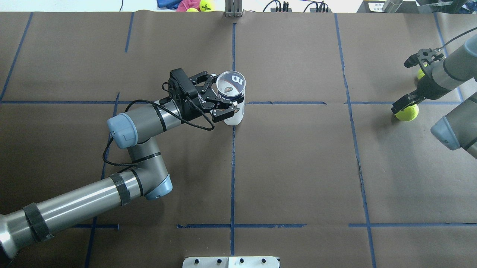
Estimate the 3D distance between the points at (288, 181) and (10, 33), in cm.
116.1
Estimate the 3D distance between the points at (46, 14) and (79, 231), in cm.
85.7
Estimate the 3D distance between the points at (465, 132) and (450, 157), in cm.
30.5
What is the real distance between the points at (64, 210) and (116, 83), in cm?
51.2
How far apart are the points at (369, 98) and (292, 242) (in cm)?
55.1
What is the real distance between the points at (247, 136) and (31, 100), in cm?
75.0
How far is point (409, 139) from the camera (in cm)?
85.6
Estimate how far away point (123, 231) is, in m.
0.745
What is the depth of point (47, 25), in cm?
101.1
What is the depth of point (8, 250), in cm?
48.3
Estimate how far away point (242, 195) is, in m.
0.787
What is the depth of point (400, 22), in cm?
102.8
